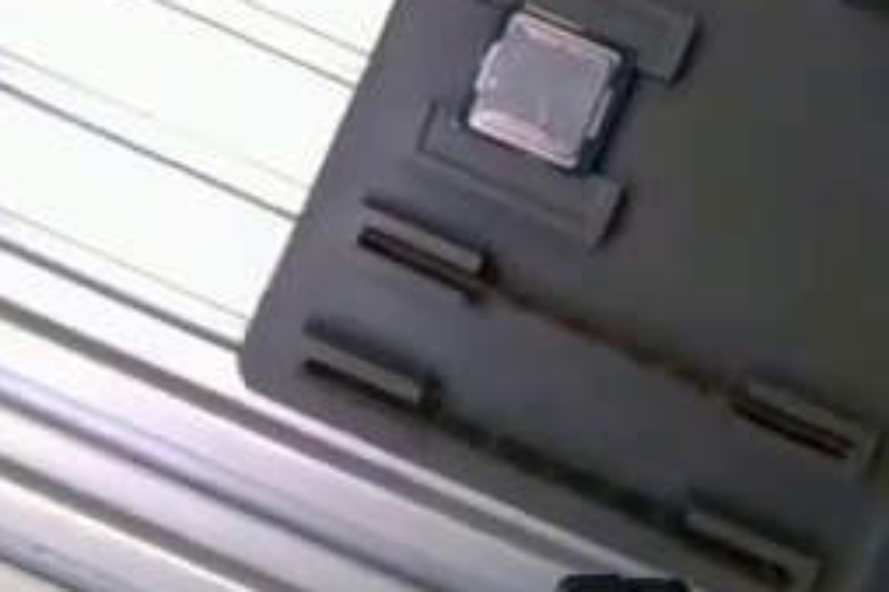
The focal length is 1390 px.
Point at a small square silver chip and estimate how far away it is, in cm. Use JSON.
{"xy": [544, 89], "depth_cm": 35.5}
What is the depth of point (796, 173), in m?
0.367
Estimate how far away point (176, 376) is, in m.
0.374
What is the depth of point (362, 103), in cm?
36.7
